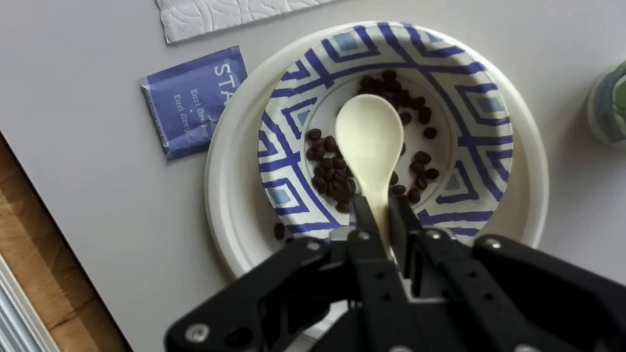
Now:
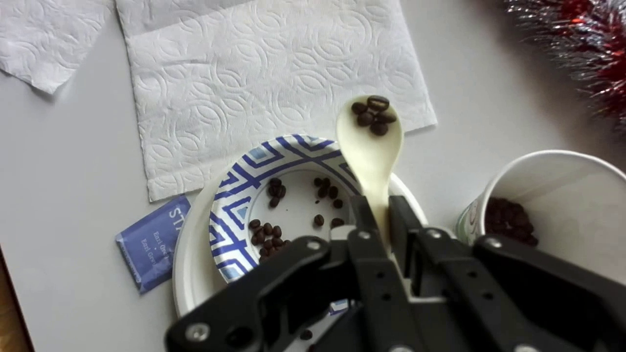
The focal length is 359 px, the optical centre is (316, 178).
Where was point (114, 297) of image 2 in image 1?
[137, 166]
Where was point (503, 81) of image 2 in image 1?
out of view
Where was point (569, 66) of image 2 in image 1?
out of view
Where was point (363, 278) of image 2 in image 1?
on the gripper
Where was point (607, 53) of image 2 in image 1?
out of view
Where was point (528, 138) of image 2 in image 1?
out of view
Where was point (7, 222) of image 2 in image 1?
out of view
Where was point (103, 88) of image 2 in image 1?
out of view
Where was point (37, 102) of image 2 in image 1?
out of view
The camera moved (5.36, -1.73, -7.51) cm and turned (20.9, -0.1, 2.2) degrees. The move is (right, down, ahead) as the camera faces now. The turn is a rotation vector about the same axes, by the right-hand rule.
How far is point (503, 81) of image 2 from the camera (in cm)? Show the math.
Match in image 1: out of view, so can't triangulate
Depth ~ 32.7 cm
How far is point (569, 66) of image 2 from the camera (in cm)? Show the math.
Match in image 1: out of view, so can't triangulate
Depth ~ 32.3 cm
